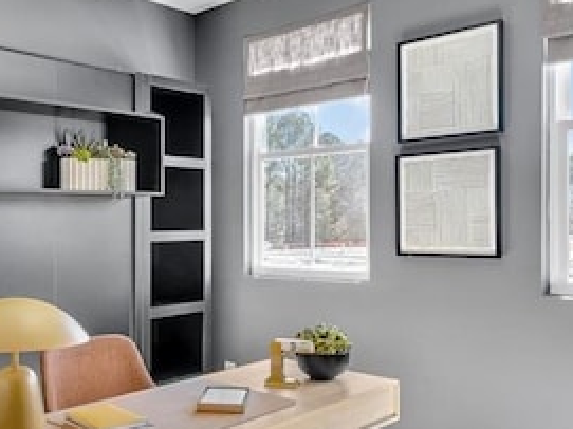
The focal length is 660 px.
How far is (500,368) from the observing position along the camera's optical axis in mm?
3204

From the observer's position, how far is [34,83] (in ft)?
11.0

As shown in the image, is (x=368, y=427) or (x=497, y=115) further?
(x=497, y=115)

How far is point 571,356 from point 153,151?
2337 mm

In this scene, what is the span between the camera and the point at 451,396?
11.0 feet

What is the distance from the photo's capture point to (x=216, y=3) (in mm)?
4371

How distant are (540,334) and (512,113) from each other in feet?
3.32

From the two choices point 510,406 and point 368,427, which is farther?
point 510,406

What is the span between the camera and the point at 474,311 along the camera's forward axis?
3.29 meters

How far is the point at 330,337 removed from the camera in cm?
239

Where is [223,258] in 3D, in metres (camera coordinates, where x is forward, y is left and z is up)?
(4.40, 0.44, -0.30)

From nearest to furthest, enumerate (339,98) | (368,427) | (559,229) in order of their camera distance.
(368,427) < (559,229) < (339,98)

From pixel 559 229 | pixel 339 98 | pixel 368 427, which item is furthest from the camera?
pixel 339 98

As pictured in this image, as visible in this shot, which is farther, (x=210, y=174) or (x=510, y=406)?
(x=210, y=174)

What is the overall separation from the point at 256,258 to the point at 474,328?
4.94 ft

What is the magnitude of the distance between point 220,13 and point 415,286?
7.28 feet

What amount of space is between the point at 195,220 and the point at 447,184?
1684 mm

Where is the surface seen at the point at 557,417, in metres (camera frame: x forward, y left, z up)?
(3.03, -1.17, -0.89)

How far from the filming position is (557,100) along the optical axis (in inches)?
123

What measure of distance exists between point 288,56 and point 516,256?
5.82 ft

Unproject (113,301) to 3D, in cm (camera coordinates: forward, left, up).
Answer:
(368, 100, -49)

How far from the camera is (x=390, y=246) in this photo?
360cm

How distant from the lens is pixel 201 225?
428 centimetres
